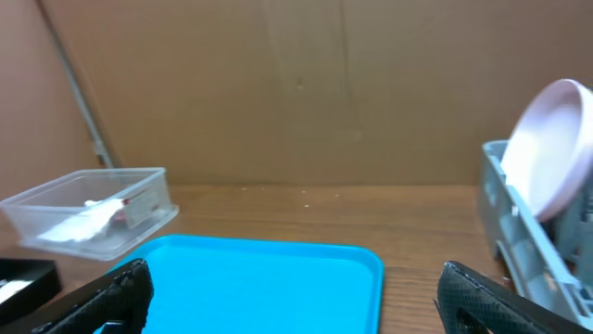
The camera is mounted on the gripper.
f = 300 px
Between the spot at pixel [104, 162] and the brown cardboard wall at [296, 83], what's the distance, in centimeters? ~76.0 centimeters
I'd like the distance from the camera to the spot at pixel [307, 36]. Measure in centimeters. ~57.1 centimeters
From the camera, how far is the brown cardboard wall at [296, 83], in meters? ~0.615 meters
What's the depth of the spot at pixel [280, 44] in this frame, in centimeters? ~59.6 centimeters
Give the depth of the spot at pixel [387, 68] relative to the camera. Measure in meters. ~0.541 meters
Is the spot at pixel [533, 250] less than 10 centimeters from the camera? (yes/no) no
